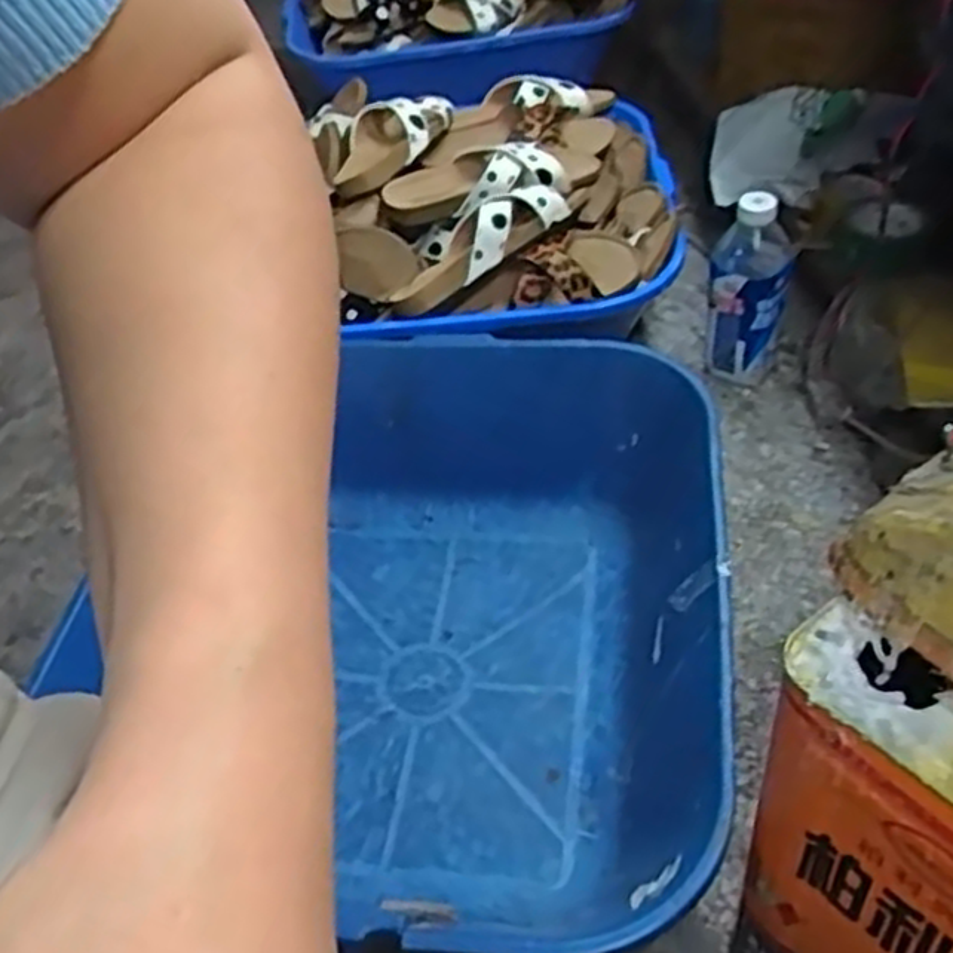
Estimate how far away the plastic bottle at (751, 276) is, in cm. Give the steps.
Edges: (767, 191), (725, 379)
Actual size ≈ 22.1 cm
Size in the image = √((767 − 725)² + (379 − 191)²) = 193 px
Focal length ≈ 1020 px
Distance from the camera = focal length × actual size / size in the image = 1020 × 22.1 / 193 = 116.8 cm
